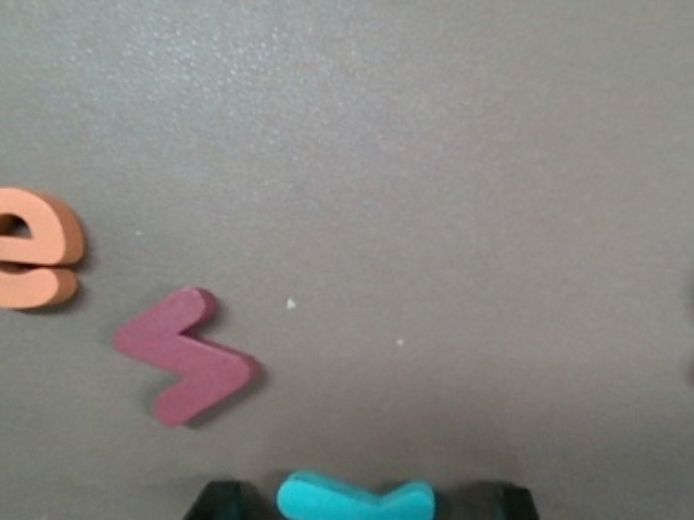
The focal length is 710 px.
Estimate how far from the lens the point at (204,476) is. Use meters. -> The depth is 0.159 meters.
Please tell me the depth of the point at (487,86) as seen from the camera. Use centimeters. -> Around 15.1 centimeters.
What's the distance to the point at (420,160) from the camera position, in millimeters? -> Close to 153 millimeters.
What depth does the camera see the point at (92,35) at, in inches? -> 6.3 inches, roughly.
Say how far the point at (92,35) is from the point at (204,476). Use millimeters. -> I'd say 100 millimeters.
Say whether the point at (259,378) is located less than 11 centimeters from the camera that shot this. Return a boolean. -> false
